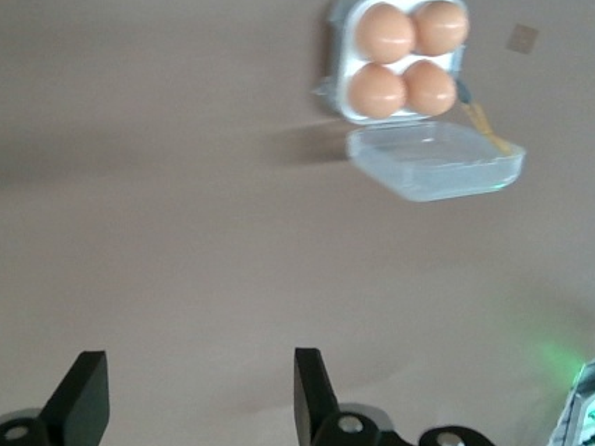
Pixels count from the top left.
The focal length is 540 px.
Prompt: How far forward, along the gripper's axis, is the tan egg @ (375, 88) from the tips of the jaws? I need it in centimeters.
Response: 25.8 centimeters

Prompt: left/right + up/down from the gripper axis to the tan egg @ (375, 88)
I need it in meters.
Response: Right by 0.117 meters / up by 0.104 meters

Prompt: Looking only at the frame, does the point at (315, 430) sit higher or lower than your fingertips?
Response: Lower

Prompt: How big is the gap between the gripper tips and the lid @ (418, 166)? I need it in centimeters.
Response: 24.4 centimeters

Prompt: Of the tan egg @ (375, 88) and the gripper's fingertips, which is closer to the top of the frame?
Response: The tan egg @ (375, 88)

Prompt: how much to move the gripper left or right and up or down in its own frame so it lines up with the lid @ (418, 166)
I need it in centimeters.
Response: Right by 13.2 centimeters / up by 4.9 centimeters

